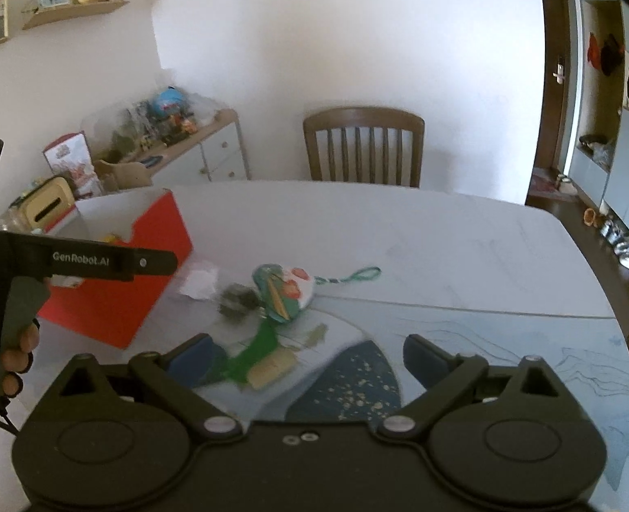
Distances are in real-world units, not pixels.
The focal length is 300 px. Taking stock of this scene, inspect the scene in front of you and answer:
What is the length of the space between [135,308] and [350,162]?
99.7cm

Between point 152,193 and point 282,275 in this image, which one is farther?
point 152,193

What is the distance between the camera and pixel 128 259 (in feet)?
0.513

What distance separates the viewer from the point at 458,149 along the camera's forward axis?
1067 mm

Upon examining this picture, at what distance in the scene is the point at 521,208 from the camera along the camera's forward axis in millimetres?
461

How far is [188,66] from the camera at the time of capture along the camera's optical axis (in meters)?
1.062

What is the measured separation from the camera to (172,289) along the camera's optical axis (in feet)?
1.274

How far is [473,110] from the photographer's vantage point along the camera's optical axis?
3.118ft

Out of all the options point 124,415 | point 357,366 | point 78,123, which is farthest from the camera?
point 78,123

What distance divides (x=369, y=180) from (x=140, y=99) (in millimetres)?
1035

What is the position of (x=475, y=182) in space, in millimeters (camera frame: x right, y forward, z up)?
(678, 1130, 313)

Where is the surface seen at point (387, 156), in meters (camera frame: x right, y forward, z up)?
(0.279, 1.098, 0.381)

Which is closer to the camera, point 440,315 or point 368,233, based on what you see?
point 440,315

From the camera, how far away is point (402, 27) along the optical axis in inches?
32.48

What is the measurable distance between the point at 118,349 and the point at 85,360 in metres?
0.307

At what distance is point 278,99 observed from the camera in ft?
3.650

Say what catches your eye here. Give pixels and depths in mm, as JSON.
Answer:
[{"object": "blue mat", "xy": [350, 379], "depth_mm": 263}]

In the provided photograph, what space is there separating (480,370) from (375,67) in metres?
1.156
